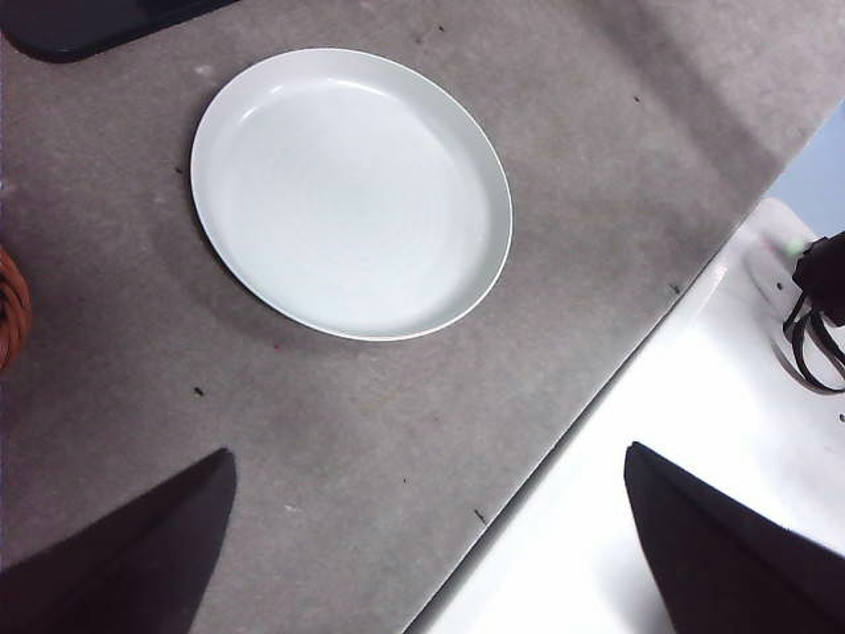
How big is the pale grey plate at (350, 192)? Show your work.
Real size ≈ 18.9 cm
Edges: (201, 119), (501, 269)
Size in the image = √((501 - 201)² + (269 - 119)²) = 335 px
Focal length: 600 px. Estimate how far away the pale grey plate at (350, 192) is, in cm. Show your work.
Depth = focal length × real size / size in the image = 600 × 18.9 / 335 = 33.9 cm
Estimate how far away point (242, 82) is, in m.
0.342
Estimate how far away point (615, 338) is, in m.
0.397
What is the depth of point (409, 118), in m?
0.390
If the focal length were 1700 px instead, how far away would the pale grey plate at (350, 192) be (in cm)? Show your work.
Depth = focal length × real size / size in the image = 1700 × 18.9 / 335 = 95.9 cm
